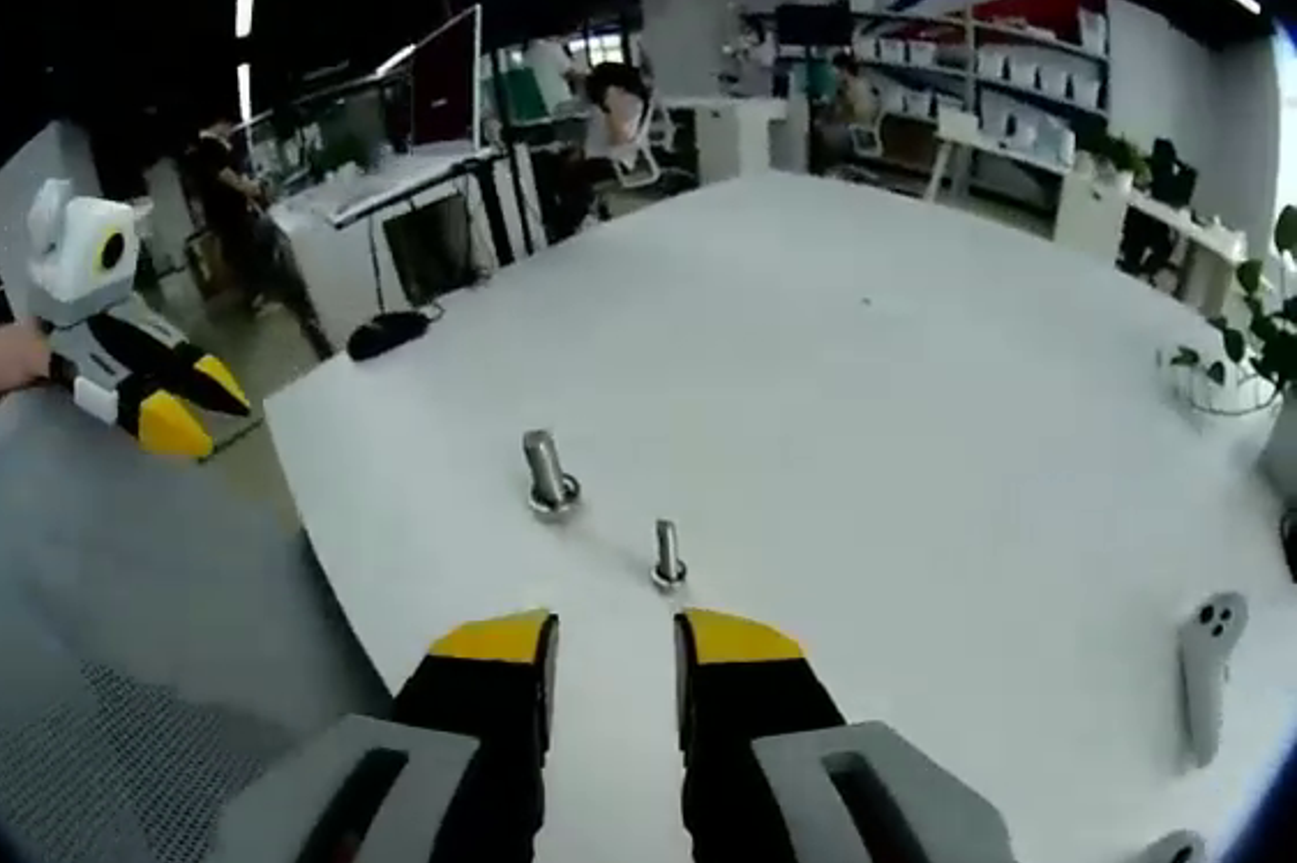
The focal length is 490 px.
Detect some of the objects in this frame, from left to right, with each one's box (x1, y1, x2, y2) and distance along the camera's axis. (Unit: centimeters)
1. white desk: [268, 148, 545, 348]; 190.6 cm
2. black computer mouse: [346, 312, 429, 362]; 57.5 cm
3. computer monitor: [408, 5, 482, 150]; 67.9 cm
4. metal bolt: [522, 429, 579, 519]; 31.9 cm
5. metal bolt: [653, 519, 688, 591]; 26.2 cm
6. white desk: [660, 95, 810, 185]; 297.9 cm
7. computer monitor: [775, 2, 854, 46]; 279.0 cm

